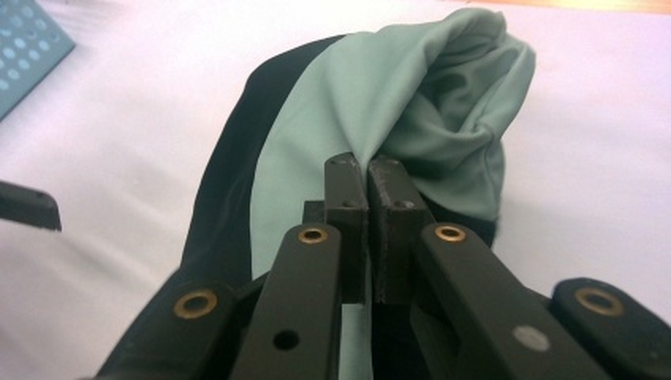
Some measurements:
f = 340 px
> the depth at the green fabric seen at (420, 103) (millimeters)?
114 mm.
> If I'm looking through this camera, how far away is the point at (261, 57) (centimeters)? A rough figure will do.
32 cm.
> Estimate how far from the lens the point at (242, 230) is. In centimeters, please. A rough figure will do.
20 cm.
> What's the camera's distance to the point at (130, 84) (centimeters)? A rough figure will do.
35 cm.
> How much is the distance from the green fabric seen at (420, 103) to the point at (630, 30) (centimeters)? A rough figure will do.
24 cm.
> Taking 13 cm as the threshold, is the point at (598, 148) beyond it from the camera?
Yes.
